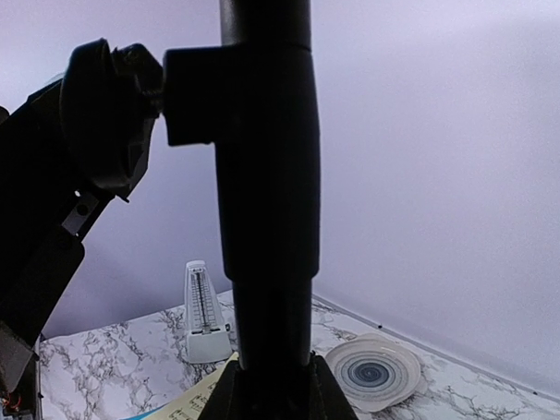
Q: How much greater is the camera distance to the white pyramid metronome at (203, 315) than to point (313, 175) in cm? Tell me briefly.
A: 51.2 centimeters, approximately.
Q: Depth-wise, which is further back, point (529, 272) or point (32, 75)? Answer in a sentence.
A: Point (32, 75) sits farther back.
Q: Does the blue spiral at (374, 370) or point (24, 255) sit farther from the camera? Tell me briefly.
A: The blue spiral at (374, 370), I'd say.
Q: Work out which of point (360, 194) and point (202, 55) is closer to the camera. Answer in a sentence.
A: It looks like point (202, 55) is nearer.
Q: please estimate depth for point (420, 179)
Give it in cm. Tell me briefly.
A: Approximately 58.0 centimeters.
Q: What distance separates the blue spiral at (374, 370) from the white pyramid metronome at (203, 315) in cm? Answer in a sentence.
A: It comes to 34.4 centimeters.
